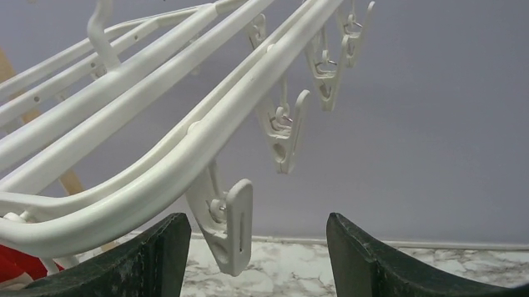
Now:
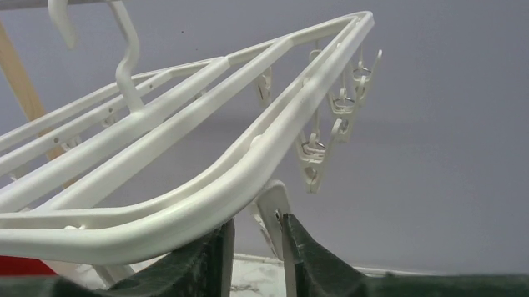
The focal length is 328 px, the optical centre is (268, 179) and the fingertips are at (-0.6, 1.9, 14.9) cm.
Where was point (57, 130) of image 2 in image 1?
[31, 91]
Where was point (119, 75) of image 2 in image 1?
[90, 30]
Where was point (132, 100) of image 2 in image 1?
[107, 58]
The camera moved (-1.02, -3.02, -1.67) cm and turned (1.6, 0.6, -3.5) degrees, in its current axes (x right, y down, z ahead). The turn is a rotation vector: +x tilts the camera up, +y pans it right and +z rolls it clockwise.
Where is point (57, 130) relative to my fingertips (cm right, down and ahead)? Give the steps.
Match in image 1: (31, 91)
Lens distortion: small
Without the rotation = (31, 91) rotated by (-1.6, -0.6, 3.5) degrees = (33, 86)
Disparity in y = 86 - 130 = -44 px
Pixels from centre = 86 - 179 = -93 px
Depth = (focal length · move down - pixels from centre · move ahead) / disparity = (328 · (-3.02) - (-93) · (-1.67)) / (-44) = (-990.56 - 155.31) / (-44) = -1145.87 / (-44) = 26.0 cm
Right of the camera ≈ -17.0 cm
Down from the camera ≈ -3.9 cm
Offset = (right, down, depth) - fingertips = (-17.0, -3.9, 26.0) - (-0.6, 1.9, 14.9) = (-16.4, -5.8, 11.1) cm
Between the fingers? no
